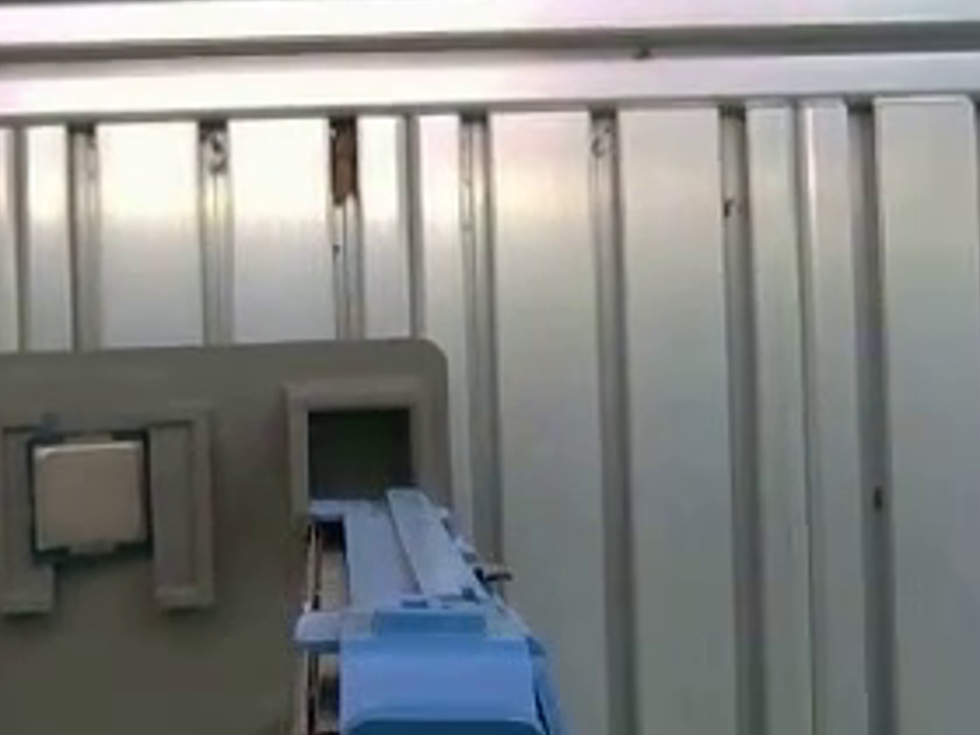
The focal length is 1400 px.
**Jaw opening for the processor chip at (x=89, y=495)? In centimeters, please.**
The processor chip at (x=89, y=495): about 3.2 cm.

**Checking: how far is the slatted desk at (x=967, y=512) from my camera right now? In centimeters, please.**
Estimated at 42.6 cm.

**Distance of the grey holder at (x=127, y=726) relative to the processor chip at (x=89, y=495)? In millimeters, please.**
Close to 71 mm.

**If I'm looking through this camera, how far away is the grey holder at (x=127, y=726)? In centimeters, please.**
The camera is 41.2 cm from the grey holder at (x=127, y=726).

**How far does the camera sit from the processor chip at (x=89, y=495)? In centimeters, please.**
Looks like 40.5 cm.

